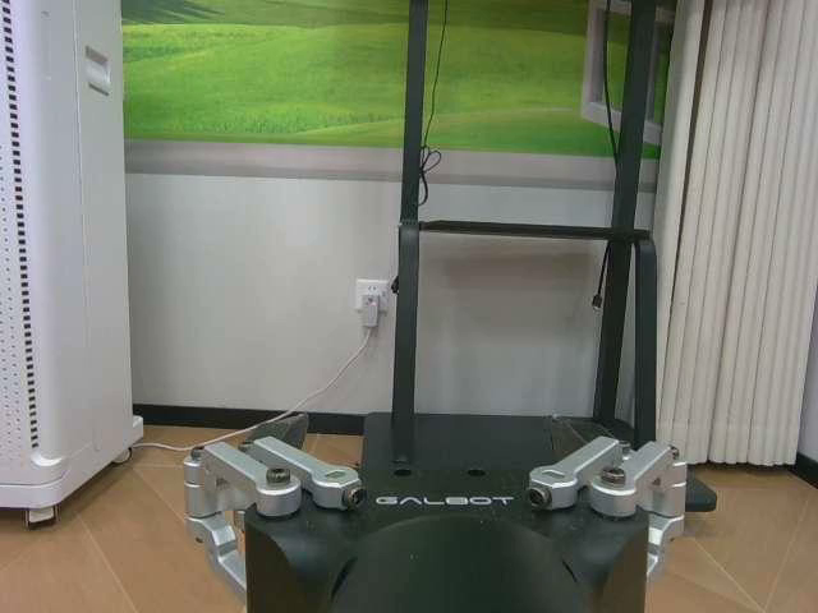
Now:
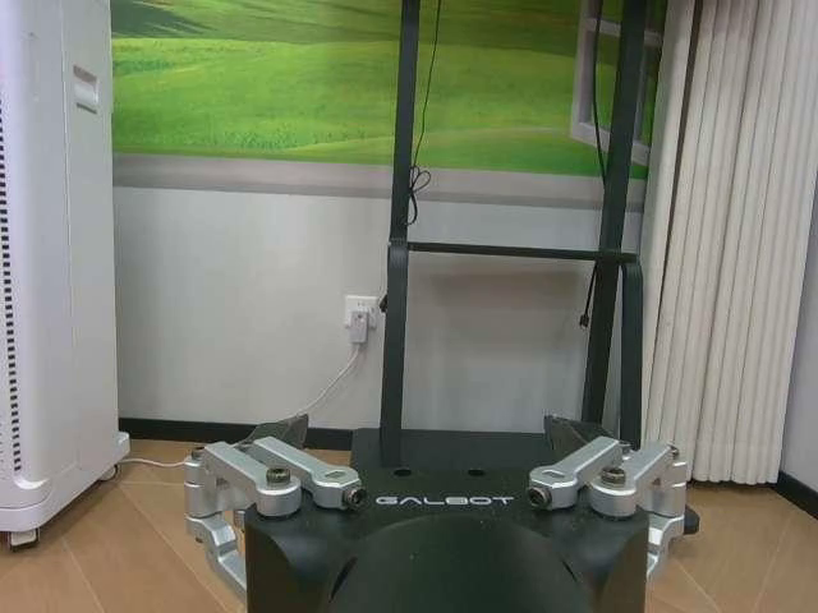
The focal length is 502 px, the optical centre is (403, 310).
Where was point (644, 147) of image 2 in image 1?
[656, 127]
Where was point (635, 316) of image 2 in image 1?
[649, 294]
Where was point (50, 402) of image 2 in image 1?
[66, 381]
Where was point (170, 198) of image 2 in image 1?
[181, 184]
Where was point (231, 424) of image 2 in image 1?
[244, 410]
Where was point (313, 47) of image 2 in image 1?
[322, 31]
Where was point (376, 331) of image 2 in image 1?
[387, 314]
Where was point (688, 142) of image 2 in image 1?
[701, 118]
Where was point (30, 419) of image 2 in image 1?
[46, 399]
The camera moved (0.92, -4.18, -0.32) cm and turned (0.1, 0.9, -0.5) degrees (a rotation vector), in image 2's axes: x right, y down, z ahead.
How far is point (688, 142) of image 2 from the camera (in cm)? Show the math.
Same point in image 1: (701, 118)
Lens distortion: small
Without the rotation = (701, 118) rotated by (-0.1, -0.9, 0.5) degrees = (692, 123)
Disparity in y = 123 − 142 = -19 px
Pixels from centre = 123 − 310 = -187 px
Depth = (focal length × move down − pixels from centre × move ahead) ÷ disparity = (502 × (-4.18) − (-187) × (-0.32)) ÷ (-19) = (-2098.36 − 59.84) ÷ (-19) = -2158.2 ÷ (-19) = 113.6 cm
